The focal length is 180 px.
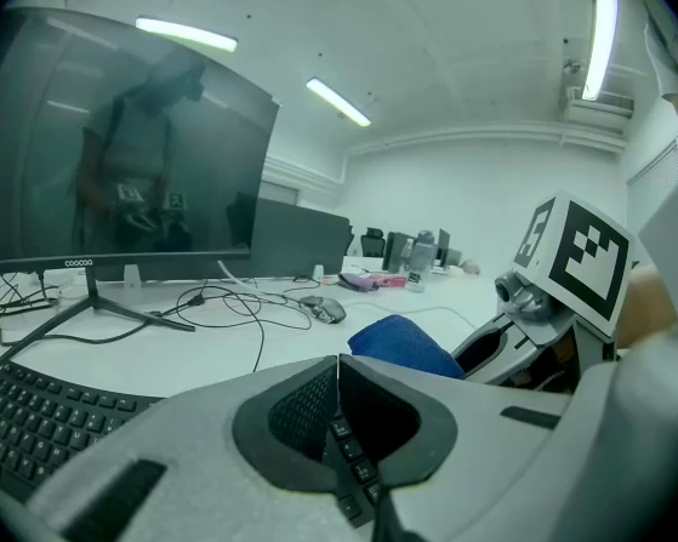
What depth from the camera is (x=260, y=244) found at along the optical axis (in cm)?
50.7

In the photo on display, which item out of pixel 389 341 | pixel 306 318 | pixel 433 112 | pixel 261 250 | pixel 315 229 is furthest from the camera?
pixel 433 112

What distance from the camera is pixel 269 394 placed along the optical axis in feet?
0.20

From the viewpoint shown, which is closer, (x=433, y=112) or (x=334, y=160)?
(x=433, y=112)

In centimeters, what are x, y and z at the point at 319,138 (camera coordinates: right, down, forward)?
(-36.3, -258.4, 308.2)

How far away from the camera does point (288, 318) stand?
1.161 feet

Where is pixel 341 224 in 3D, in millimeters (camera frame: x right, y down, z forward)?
(10, -178, 693)

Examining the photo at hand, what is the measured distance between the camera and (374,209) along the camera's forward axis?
331.7 centimetres

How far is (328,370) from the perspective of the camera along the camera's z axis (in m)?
0.09

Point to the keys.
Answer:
(29, 422)

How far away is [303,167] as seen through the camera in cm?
299.2

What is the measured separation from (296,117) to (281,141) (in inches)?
22.67

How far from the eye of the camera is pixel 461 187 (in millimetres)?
2329

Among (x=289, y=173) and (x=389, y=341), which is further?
(x=289, y=173)

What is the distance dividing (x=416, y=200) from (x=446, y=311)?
2.78 m

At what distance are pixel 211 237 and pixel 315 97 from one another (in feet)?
11.68

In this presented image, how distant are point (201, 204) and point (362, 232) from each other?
11.105 ft

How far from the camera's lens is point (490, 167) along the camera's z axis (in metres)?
2.01
